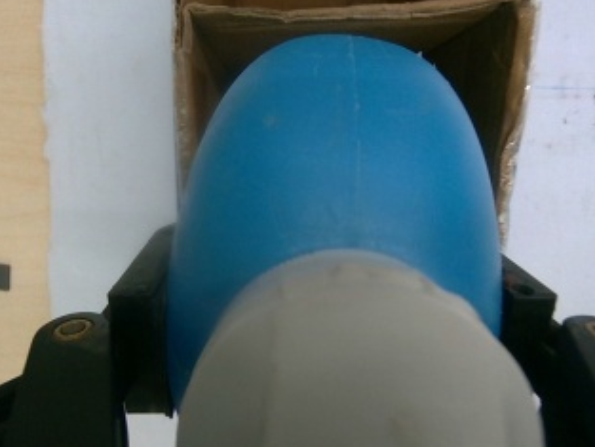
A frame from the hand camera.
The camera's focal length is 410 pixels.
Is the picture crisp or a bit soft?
The picture is a bit soft and lacks fine detail.

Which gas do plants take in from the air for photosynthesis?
Carbon dioxide

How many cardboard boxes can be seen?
There is one cardboard box in view.

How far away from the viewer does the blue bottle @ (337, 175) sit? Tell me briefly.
8.2 cm, roughly.

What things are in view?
There is a smooth blue object with a rounded whitish part in front, an open cardboard box, black gripper parts, and a white and light wood-coloured surface.

